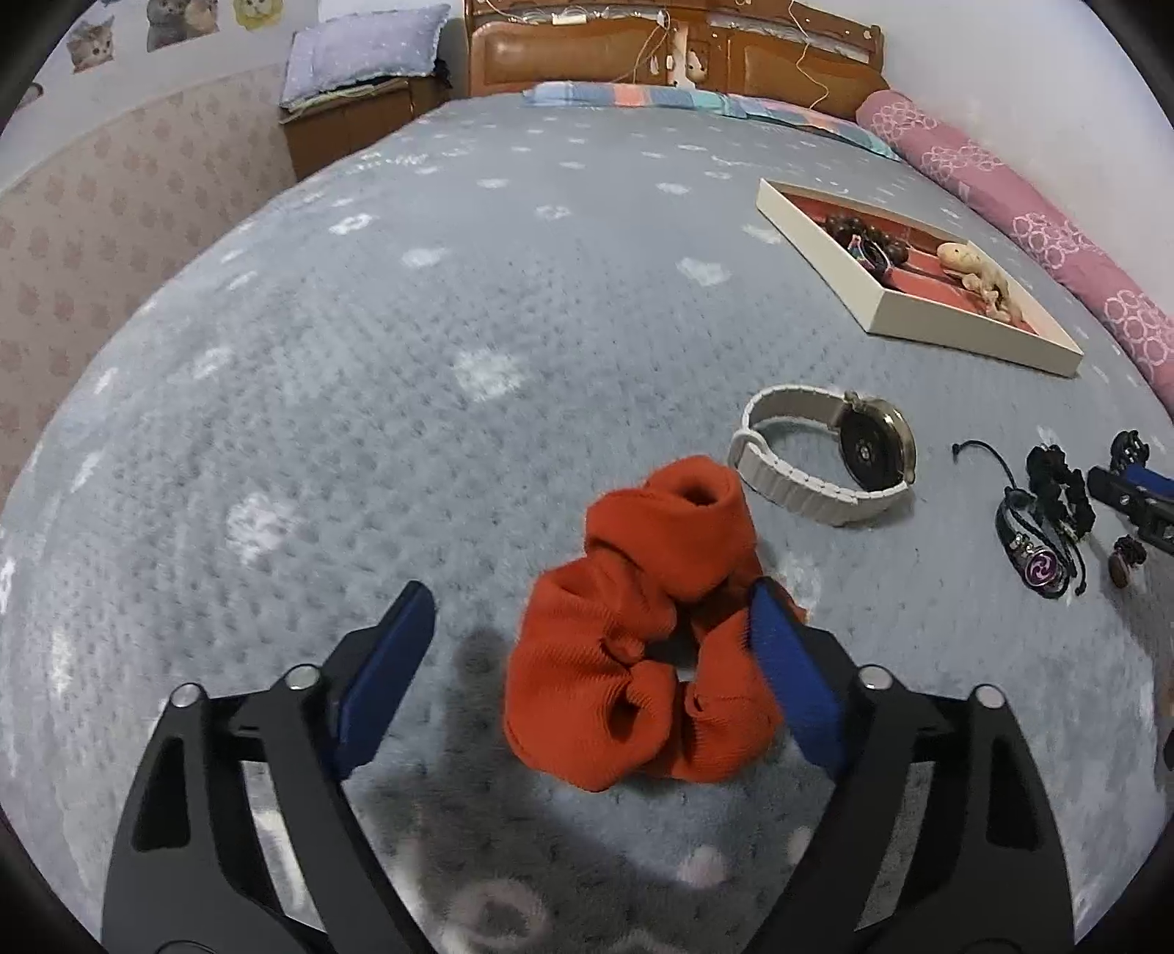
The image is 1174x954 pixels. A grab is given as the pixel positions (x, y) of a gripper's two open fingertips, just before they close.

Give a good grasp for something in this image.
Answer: [[723, 420], [911, 489]]

